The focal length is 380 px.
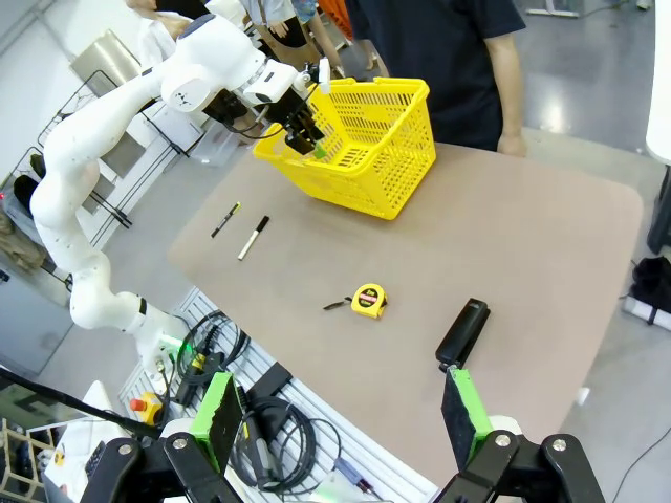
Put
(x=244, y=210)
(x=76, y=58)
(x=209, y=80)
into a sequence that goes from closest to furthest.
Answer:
(x=209, y=80) < (x=244, y=210) < (x=76, y=58)

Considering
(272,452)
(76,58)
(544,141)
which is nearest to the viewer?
(272,452)

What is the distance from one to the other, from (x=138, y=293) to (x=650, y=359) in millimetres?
3427

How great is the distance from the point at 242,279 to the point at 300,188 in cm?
26.0

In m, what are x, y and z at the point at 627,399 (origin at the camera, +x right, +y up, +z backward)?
(1.071, -0.512, -1.036)

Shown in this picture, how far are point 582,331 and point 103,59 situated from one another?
454.0cm

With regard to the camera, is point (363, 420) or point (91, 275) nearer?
point (363, 420)

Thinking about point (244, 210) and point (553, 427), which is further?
point (244, 210)

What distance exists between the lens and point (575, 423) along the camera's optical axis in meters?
1.109

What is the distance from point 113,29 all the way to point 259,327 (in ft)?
13.760

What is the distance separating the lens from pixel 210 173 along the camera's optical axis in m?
3.485

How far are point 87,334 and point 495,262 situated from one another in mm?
3793

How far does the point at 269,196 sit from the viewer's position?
3.432ft

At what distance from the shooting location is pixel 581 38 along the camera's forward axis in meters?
2.071

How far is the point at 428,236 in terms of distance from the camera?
27.79 inches

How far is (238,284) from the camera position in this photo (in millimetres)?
903

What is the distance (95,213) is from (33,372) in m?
2.030

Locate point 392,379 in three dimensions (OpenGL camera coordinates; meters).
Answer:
(0.092, -0.192, -0.587)

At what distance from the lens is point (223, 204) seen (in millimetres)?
1153

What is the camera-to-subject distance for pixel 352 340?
0.665 metres

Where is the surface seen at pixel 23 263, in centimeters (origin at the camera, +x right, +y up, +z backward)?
(-331.6, -3.4, -308.6)

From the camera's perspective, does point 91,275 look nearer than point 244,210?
Yes

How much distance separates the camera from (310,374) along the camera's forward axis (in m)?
0.666
